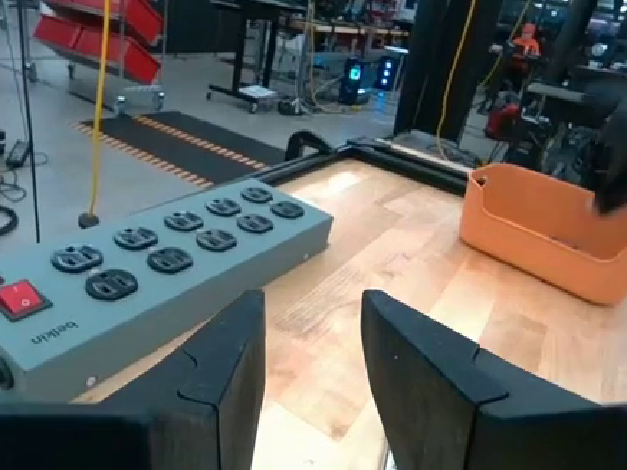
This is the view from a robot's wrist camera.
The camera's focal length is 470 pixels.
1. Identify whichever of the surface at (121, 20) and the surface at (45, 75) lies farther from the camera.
Between the surface at (121, 20) and the surface at (45, 75), the object deeper in the scene is the surface at (45, 75).
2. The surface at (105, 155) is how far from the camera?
Relative to the camera, the surface at (105, 155) sits at a depth of 2.70 m.
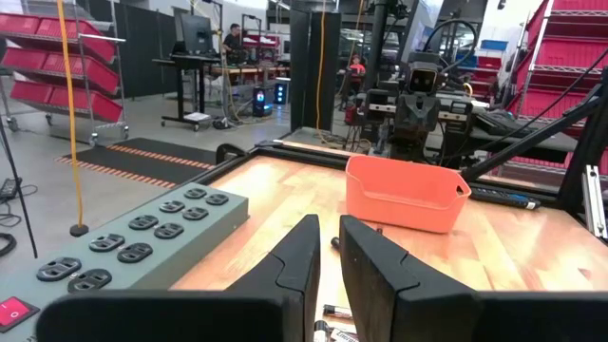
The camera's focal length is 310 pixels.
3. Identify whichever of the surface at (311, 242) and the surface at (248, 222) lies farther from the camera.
Between the surface at (311, 242) and the surface at (248, 222), the object deeper in the scene is the surface at (248, 222).
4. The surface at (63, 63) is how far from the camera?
Relative to the camera, the surface at (63, 63) sits at a depth of 2.99 m.
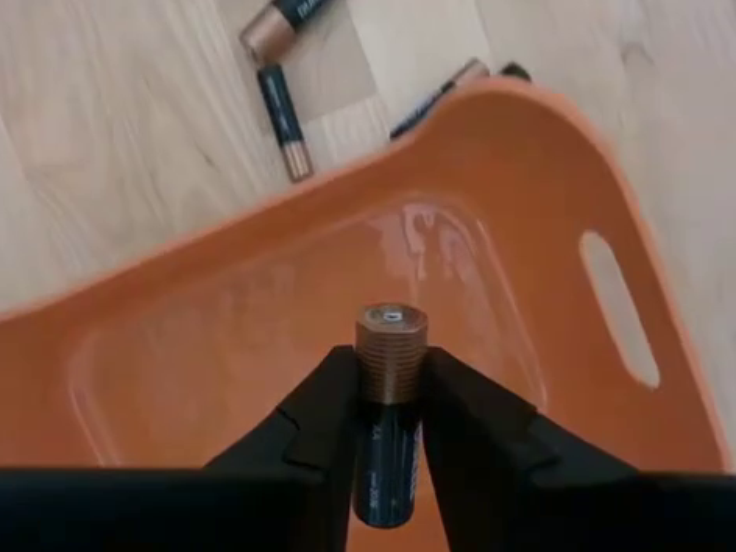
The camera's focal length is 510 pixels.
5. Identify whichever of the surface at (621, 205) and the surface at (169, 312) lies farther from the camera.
Between the surface at (621, 205) and the surface at (169, 312), the object deeper in the scene is the surface at (169, 312).
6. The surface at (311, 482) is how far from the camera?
Relative to the camera, the surface at (311, 482) sits at a depth of 0.05 m.
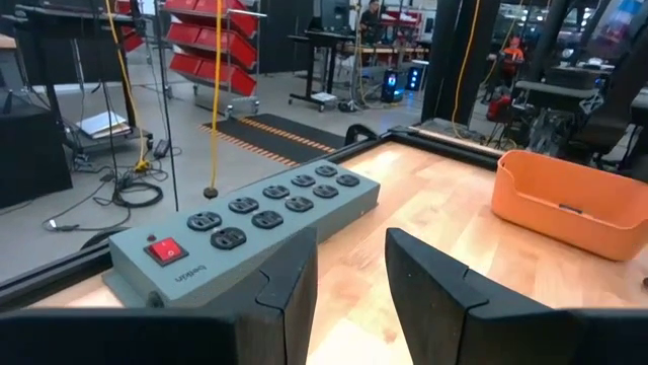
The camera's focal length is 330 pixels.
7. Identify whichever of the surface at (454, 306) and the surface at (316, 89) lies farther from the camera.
Between the surface at (454, 306) and the surface at (316, 89), the object deeper in the scene is the surface at (316, 89).
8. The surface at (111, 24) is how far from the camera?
Relative to the camera, the surface at (111, 24) sits at a depth of 2.11 m.
